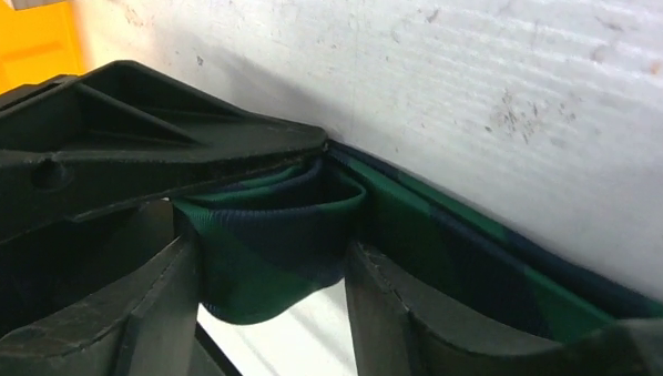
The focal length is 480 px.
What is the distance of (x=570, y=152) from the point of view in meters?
0.10

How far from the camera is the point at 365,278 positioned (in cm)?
11.4

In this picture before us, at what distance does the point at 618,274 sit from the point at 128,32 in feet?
0.80

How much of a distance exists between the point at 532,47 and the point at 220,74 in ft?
0.42

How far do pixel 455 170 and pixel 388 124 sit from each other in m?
0.02

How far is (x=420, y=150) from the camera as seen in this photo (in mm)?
133

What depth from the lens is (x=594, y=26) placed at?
92 millimetres

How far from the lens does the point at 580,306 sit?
4.24 inches

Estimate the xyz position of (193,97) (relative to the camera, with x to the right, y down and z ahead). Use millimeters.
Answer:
(-47, -31, 159)

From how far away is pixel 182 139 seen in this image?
14.2 cm

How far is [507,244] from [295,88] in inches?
3.28

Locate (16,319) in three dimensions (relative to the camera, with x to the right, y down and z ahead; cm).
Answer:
(-9.5, 4.0, 13.6)

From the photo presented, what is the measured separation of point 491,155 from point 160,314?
0.08 m

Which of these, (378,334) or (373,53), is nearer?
(378,334)

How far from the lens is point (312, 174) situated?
0.485 feet

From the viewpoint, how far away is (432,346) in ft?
0.23

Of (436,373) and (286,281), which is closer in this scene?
(436,373)

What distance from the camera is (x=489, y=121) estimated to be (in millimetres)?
115

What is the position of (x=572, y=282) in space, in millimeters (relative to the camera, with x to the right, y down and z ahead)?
(53, 21, 111)

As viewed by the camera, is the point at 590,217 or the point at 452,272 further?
the point at 452,272

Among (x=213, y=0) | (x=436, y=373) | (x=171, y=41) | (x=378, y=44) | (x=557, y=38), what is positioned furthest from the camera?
(x=171, y=41)

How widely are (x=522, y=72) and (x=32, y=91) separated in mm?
144

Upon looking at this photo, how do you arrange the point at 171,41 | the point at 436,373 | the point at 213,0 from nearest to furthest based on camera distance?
the point at 436,373 → the point at 213,0 → the point at 171,41
